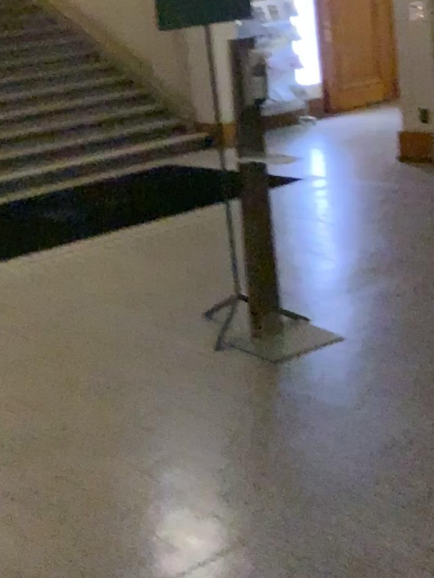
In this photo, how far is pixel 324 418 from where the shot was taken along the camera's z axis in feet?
12.0

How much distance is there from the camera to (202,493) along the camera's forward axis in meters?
3.20

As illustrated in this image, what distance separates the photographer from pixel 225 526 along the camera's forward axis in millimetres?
2998

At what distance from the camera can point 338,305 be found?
4762 millimetres

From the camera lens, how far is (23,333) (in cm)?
486

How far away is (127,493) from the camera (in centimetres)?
324

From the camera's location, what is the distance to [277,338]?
174 inches

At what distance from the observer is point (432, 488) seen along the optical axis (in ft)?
10.1

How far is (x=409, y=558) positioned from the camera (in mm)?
2752
